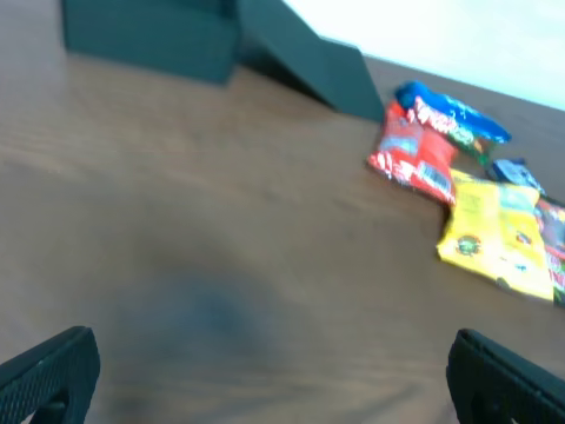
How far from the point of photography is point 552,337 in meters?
0.405

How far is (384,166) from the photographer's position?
0.455 meters

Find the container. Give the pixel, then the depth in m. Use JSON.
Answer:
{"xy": [145, 42], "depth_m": 0.409}

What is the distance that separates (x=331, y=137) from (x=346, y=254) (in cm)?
17.0

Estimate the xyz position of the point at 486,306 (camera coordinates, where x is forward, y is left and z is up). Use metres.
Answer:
(0.398, -0.210, -0.098)

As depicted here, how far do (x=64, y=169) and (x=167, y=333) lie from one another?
172 millimetres

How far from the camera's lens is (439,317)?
0.369 m

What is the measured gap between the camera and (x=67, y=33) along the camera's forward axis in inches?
15.40

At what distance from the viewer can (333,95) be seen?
0.528m

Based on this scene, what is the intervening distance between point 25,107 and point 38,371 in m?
0.359

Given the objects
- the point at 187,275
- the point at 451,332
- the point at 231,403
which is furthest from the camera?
the point at 451,332

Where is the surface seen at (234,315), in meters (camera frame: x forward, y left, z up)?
(0.300, 0.038, -0.081)

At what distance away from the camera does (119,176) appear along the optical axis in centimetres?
33.8

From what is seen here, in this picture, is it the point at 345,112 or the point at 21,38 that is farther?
the point at 345,112

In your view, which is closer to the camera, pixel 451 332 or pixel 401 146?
pixel 451 332

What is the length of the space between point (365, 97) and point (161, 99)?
0.294m

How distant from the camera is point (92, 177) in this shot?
328 millimetres

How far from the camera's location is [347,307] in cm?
34.0
